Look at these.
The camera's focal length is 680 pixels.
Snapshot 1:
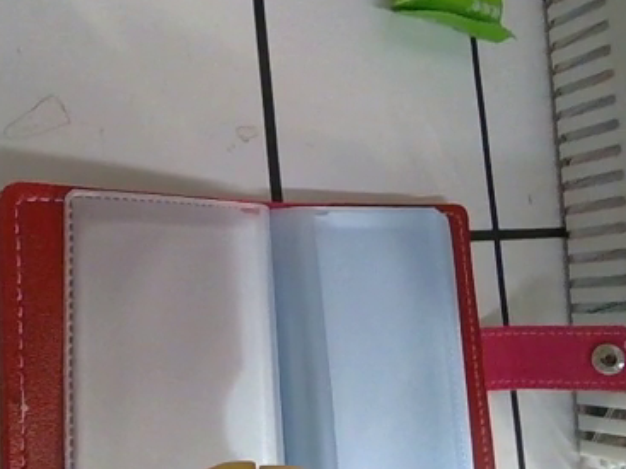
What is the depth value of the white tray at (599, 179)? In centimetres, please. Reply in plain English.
That's 26.7 cm.
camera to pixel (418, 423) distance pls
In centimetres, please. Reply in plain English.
Pixel (418, 423) sits about 19.5 cm away.
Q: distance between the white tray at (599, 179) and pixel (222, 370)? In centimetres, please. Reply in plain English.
They're about 18.0 cm apart.
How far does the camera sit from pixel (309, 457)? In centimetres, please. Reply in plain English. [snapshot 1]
Pixel (309, 457) sits about 16.8 cm away.
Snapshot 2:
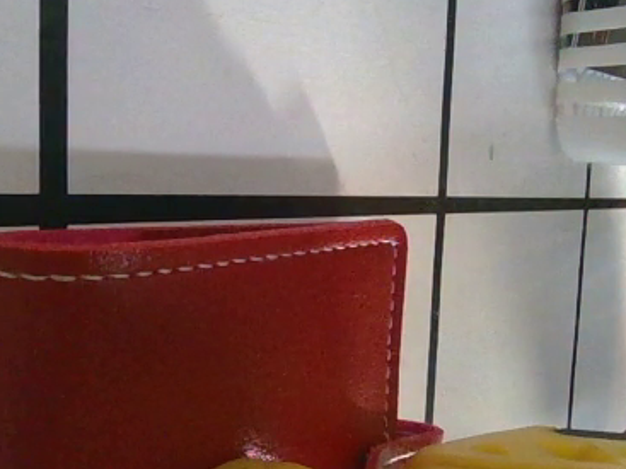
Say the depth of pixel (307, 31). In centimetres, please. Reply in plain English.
11.9 cm or so.
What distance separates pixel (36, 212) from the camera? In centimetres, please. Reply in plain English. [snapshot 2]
Approximately 8.2 cm.
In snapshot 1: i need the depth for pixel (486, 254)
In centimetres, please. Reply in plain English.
24.6 cm or so.
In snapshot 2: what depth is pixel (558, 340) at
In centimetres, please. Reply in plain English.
It's 22.9 cm away.
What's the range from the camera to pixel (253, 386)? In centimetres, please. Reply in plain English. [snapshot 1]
Pixel (253, 386) sits about 15.7 cm away.
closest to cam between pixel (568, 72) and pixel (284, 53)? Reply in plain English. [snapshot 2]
Pixel (284, 53) is closest.
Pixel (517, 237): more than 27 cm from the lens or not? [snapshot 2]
nope
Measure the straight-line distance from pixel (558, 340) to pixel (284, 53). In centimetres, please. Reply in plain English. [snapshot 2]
It's about 15.6 cm.
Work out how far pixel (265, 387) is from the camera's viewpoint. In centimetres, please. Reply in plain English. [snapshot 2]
I'd estimate 9.3 cm.
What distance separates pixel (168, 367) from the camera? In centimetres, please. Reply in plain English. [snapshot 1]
Estimated at 14.2 cm.
